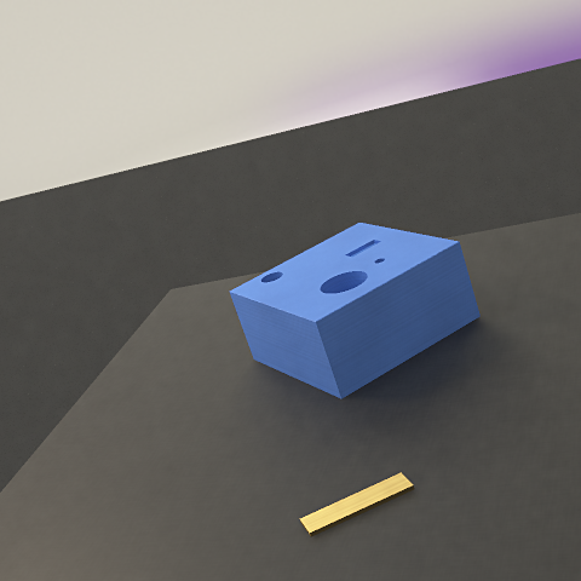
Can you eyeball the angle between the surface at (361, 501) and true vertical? 89°
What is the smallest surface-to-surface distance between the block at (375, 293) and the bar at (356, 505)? 131 mm
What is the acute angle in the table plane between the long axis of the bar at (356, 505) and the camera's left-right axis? 19°
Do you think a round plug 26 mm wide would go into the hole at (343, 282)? yes
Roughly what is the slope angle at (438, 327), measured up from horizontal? 90°
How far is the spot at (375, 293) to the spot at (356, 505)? 194 mm
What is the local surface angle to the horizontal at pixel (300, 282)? 0°
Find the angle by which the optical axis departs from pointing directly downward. 69°
